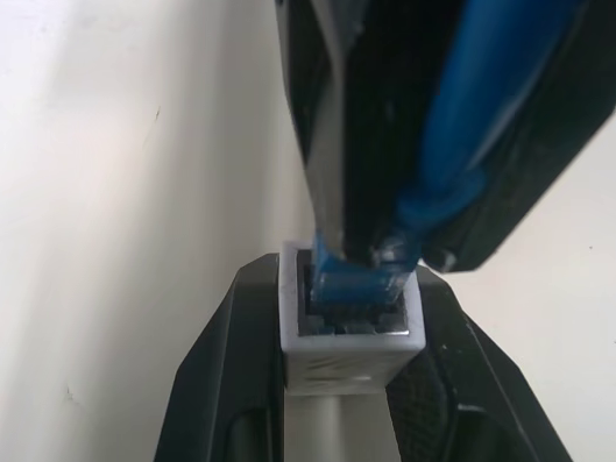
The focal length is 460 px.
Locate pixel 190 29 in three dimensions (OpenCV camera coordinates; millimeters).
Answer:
(-36, -63, 140)

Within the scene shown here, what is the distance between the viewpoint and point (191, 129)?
12.6 cm

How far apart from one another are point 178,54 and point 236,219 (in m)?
0.058

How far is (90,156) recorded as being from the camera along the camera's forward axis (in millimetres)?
120

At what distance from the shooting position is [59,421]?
0.307 ft

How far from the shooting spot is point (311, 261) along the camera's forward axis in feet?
0.235

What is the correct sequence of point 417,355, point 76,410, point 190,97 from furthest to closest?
point 190,97
point 76,410
point 417,355

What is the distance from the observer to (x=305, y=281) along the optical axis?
71 millimetres

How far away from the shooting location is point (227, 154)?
0.404 feet

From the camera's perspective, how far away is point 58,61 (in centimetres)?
13.2

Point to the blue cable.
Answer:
(490, 97)

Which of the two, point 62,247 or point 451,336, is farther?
point 62,247

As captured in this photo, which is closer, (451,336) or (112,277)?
(451,336)

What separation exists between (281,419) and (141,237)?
6.6 centimetres

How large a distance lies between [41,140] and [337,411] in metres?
0.103

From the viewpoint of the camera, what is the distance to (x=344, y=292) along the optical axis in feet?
0.208

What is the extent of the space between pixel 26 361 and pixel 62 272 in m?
0.021

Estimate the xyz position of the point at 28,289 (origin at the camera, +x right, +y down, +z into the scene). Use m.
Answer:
(-0.065, 0.014, 0.104)

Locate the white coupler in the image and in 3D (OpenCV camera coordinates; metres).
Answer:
[352,339], at (0.006, 0.015, 0.066)
